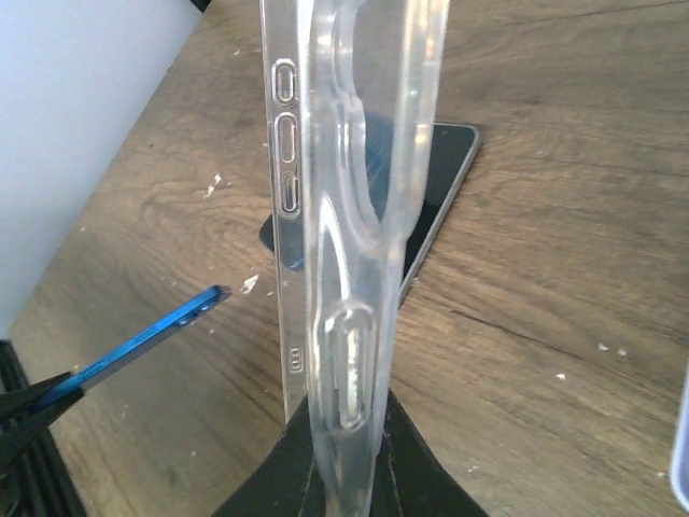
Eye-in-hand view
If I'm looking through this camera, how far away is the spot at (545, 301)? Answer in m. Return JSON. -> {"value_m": 0.232}
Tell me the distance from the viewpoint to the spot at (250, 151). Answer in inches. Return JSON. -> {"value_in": 18.6}
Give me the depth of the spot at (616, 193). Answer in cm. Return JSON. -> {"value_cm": 23.3}
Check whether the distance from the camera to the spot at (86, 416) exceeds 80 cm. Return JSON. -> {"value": false}
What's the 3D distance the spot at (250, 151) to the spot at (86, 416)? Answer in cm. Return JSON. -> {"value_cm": 33.9}
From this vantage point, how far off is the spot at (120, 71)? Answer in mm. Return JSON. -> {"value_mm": 749}
